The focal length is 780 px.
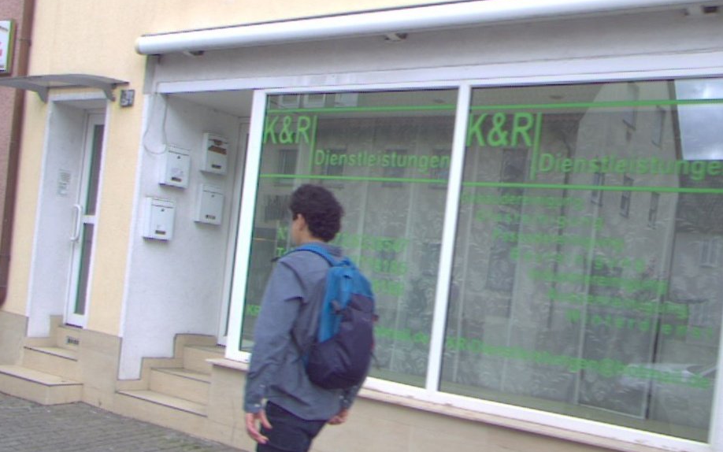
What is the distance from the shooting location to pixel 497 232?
568 cm

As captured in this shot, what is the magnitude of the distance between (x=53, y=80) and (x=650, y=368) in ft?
19.1

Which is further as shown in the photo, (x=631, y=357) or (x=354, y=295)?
(x=631, y=357)

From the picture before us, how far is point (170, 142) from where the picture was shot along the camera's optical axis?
6954 mm

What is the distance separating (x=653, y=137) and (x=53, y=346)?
5.77 metres

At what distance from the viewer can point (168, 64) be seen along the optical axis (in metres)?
6.85

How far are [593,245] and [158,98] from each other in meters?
4.05

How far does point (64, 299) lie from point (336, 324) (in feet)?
17.8

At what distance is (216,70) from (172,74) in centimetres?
53

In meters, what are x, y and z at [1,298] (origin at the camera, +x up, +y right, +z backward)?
(-0.68, -3.31, -7.79)

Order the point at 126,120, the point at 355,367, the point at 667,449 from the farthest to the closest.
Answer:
the point at 126,120 → the point at 667,449 → the point at 355,367

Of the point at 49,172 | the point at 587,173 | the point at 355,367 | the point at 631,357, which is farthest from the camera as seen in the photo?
the point at 49,172

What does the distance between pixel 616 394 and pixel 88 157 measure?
5439 mm

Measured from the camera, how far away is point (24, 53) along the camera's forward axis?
795 centimetres

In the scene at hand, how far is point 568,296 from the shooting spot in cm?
460

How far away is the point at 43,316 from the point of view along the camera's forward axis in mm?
7687

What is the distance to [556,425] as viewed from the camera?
4.29m

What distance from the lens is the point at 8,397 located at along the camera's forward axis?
7009mm

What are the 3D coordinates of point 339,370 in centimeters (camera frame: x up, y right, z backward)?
(-54, -8, -304)

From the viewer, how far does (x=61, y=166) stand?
780 cm

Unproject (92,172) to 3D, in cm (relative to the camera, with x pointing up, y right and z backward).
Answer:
(46, -248, -787)

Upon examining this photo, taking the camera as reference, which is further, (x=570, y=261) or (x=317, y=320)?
(x=570, y=261)

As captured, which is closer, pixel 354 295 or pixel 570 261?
pixel 354 295
